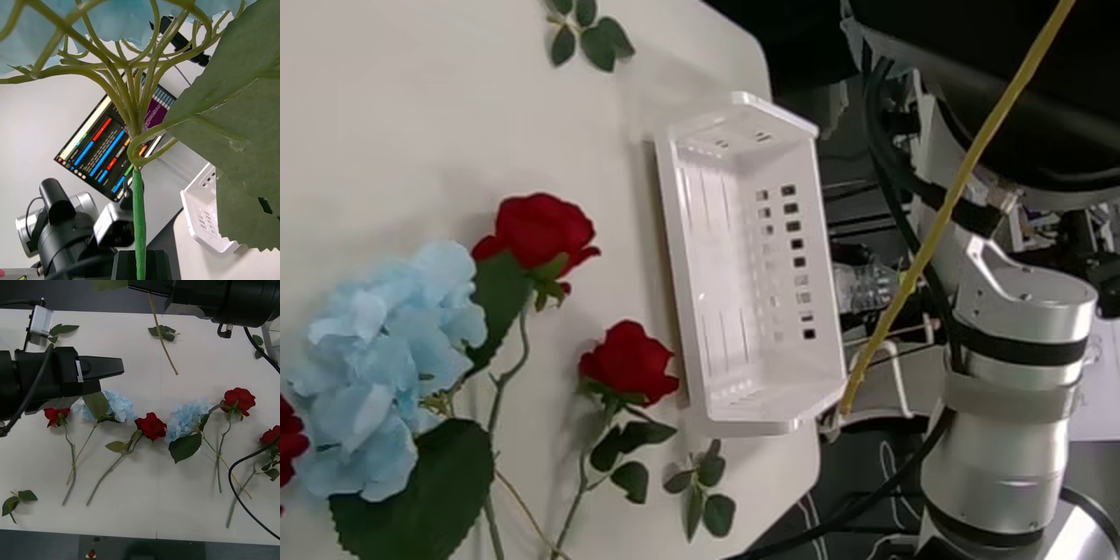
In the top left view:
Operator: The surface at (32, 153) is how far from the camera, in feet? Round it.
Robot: Estimated at 7 ft.
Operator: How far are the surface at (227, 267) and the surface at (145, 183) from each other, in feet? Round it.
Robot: About 6 ft.
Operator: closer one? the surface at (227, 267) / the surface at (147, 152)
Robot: The nearer one is the surface at (227, 267).
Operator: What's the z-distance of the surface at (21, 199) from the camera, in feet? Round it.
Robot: 7 ft, roughly.
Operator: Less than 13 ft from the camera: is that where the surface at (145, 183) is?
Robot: yep
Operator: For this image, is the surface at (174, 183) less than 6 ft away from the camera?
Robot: nope
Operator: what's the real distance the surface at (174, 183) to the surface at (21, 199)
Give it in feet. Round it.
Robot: I get 5 ft.
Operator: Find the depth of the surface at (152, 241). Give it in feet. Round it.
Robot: Close to 9 ft.
